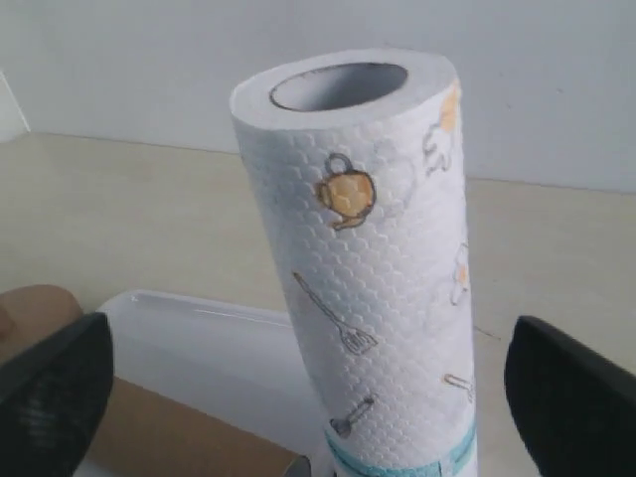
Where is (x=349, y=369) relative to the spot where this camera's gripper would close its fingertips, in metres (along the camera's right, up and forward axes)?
(0.014, -0.029, 0.076)

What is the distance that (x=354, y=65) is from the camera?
19.4 centimetres

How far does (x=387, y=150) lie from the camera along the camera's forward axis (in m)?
0.146

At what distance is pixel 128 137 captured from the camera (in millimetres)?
875

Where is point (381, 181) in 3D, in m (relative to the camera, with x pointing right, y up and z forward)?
(0.020, 0.011, 0.150)

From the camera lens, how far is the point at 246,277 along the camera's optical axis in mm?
493

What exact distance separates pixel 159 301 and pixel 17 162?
0.588 metres

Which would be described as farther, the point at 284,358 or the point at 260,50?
the point at 260,50

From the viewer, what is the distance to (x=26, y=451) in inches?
3.37

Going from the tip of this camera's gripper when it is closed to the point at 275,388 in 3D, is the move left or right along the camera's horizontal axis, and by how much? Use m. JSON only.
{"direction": "left", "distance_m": 0.030}

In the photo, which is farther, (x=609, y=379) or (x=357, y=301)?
(x=357, y=301)

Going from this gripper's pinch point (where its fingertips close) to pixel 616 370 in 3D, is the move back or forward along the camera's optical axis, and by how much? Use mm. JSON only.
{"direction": "back", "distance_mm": 29}

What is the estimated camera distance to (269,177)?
160 mm

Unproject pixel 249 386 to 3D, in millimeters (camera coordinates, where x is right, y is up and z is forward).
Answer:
(-51, -129, 375)

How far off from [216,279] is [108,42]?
1.568 feet

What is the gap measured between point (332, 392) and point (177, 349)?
0.805 feet

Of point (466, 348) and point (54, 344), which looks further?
point (466, 348)

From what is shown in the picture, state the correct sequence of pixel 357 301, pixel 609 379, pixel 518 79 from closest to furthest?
pixel 609 379
pixel 357 301
pixel 518 79

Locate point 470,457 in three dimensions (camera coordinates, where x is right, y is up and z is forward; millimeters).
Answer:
(76, -119, 245)

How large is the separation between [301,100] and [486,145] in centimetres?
41.5

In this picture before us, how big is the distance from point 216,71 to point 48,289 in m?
0.373

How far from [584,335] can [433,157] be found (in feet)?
0.957

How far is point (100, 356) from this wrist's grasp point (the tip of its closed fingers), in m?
0.049

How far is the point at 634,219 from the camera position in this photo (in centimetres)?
47.7

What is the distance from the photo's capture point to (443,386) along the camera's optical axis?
204mm

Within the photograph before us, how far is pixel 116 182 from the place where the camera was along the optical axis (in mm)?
742

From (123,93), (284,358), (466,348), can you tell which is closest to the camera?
(466,348)
